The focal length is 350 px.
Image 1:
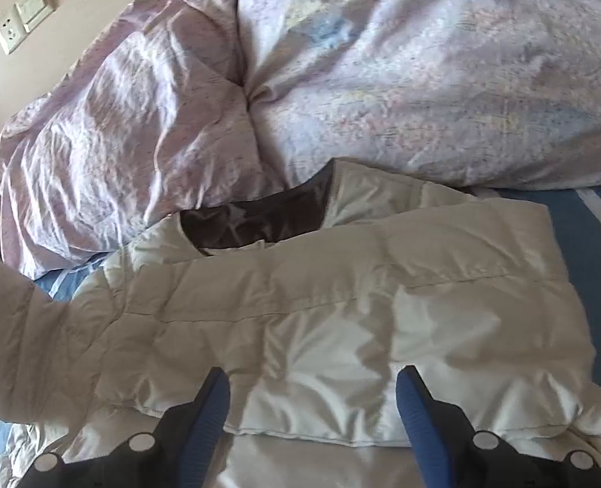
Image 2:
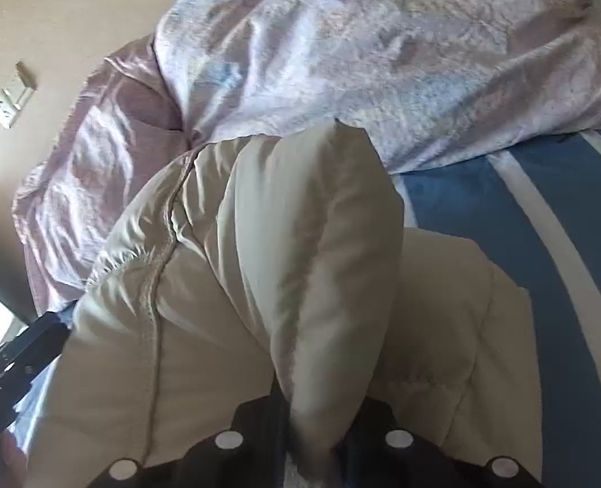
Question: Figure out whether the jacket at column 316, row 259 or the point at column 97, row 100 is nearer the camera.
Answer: jacket at column 316, row 259

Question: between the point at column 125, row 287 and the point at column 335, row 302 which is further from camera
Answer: point at column 125, row 287

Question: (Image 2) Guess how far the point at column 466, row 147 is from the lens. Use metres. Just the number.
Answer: 0.341

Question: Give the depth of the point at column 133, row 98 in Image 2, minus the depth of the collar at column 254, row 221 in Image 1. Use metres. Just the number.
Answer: 0.081

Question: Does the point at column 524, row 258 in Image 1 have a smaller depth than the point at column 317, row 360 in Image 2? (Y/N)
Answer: N

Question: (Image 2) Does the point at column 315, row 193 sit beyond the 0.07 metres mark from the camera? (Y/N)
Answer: Y

